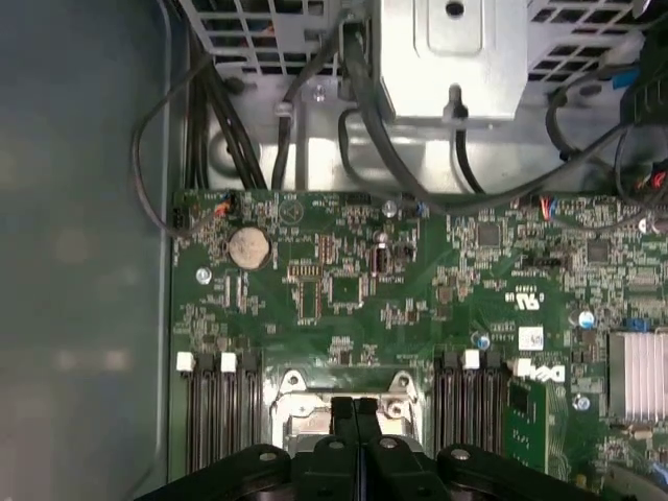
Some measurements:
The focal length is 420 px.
The point at <406, 353> — depth, in cm? Reply in plain English.
The camera is separated from the point at <406, 353> by 21.1 cm.

is the point at <422, 110> closer than 6 cm to the camera
no

Not the pixel distance, the real one: how far is the point at <207, 31> from the point at <626, 220>, in cm? Reply in plain English.
Taking depth into account, the point at <207, 31> and the point at <626, 220> are 22.6 cm apart.

Please report the distance between the lens and the point at <233, 447>. In cm, please. Reply in plain English.
The point at <233, 447> sits 20.5 cm from the camera.

Find the depth of the point at <626, 220>. In cm, please. Reply in plain English.
From the viewpoint of this photo, the point at <626, 220> is 21.5 cm away.

What distance separates the point at <423, 291> from the camera, in cm? Reply in plain English.
The point at <423, 291> has a depth from the camera of 21.3 cm.

Give me the depth of the point at <207, 31>. In cm, please. Reply in plain English.
The range from the camera to the point at <207, 31> is 17.9 cm.

How far off is the point at <563, 22> from whoever took this picture, in cm? Reply in plain English.
The distance between the lens and the point at <563, 22> is 16.8 cm.

